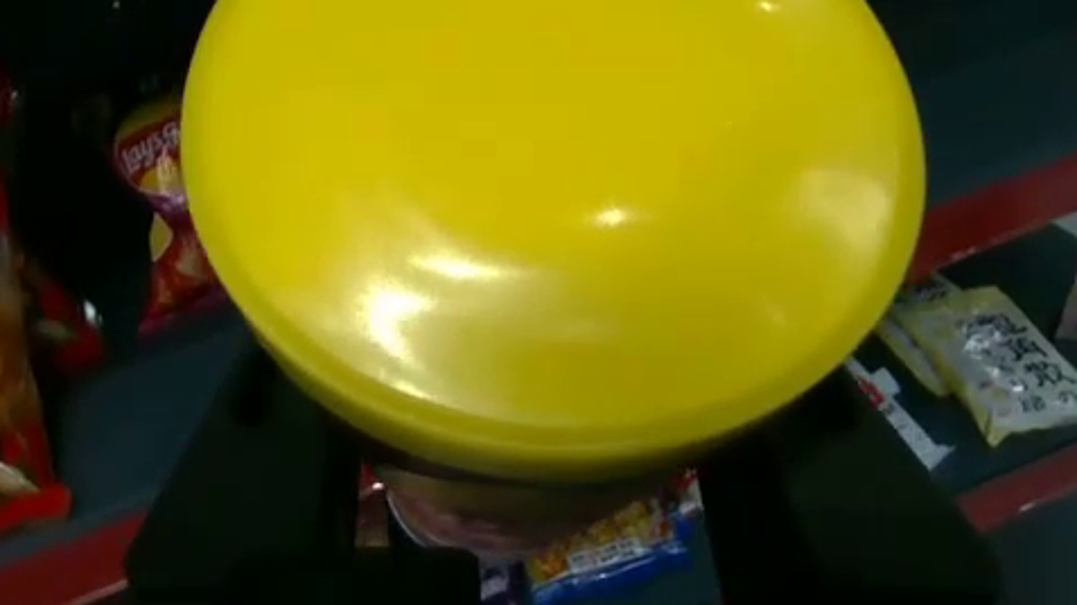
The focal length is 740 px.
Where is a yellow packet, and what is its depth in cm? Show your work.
Location: (1019, 387)
Endpoints: (940, 300), (1051, 428)
Size in pixels = √((1051 − 940)² + (428 − 300)²) = 169 px
Physical size ≈ 17.9 cm
Distance = focal length × physical size ÷ size in pixels = 740 × 17.9 ÷ 169 = 78.4 cm
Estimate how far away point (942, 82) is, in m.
0.58
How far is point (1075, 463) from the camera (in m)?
0.76
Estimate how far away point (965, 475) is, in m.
0.75
